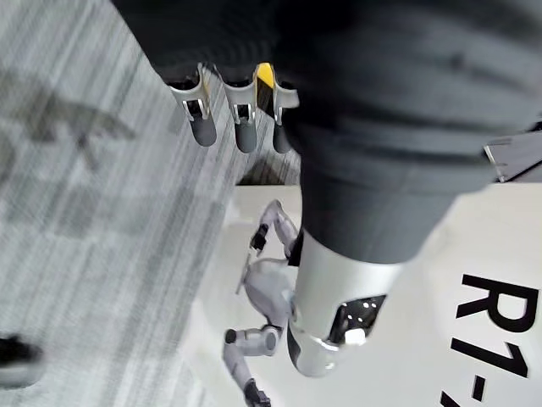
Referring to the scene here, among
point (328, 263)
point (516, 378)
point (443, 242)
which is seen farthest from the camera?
point (443, 242)

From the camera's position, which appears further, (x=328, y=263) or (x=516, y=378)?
(x=516, y=378)

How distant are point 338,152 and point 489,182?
3.7cm

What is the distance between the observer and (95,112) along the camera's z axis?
50.6 cm

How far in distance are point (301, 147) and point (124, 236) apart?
1.884 ft

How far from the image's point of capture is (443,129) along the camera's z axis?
0.049 m

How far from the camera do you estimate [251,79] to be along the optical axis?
5.17 inches

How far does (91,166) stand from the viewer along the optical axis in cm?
49.9

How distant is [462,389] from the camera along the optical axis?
0.234 m

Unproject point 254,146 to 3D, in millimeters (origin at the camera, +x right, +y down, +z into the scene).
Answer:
(-17, -45, 182)

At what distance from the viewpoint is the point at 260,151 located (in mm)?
771

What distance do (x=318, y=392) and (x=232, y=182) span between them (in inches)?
20.18

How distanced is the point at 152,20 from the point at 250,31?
0.024 metres

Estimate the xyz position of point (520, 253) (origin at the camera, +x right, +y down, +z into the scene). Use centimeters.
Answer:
(22.6, 4.0, 23.8)

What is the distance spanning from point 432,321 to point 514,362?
0.222 feet

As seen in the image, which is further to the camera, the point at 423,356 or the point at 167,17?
the point at 423,356

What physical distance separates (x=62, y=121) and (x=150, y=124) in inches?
6.05

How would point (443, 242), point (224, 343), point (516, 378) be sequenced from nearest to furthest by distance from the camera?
point (516, 378), point (443, 242), point (224, 343)

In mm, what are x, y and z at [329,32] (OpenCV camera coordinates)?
(9, -33, 47)

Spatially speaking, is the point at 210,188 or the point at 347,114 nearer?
the point at 347,114

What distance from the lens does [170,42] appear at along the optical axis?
0.220 ft

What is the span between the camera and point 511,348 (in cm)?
22.1

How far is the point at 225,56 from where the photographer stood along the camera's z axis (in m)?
0.072
